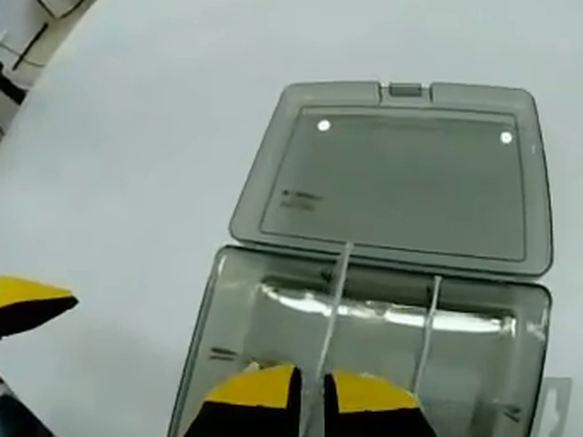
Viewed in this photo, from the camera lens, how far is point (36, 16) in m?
3.254

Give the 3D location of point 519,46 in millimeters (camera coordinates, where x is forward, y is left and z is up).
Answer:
(219, -179, 136)

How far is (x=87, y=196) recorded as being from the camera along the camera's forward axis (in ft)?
1.050

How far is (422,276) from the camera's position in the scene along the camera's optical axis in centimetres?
14.7

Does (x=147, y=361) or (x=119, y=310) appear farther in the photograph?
(x=119, y=310)

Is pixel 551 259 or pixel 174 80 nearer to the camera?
pixel 551 259

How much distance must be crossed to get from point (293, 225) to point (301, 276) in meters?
0.028

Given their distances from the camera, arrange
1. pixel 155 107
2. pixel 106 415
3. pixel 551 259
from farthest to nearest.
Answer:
pixel 155 107
pixel 106 415
pixel 551 259

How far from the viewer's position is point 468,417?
145 mm

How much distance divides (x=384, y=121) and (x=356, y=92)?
0.090 feet

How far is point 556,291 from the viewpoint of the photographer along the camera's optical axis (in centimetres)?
15.4

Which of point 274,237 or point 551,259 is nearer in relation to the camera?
point 551,259

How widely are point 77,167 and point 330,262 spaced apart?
1.066ft

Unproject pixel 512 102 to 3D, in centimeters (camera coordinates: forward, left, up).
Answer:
(17.5, -12.9, 6.8)

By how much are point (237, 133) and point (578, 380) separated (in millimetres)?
287

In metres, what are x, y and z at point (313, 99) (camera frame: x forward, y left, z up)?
(0.226, -0.014, 0.078)

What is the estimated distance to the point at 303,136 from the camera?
220 mm

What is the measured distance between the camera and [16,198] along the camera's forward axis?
0.393 meters

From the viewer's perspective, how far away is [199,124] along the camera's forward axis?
0.298 m

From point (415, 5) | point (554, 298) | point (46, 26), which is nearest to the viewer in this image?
point (554, 298)

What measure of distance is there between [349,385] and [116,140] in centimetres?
34.0

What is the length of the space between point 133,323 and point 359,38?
29.2 centimetres

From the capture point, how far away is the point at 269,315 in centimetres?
20.6
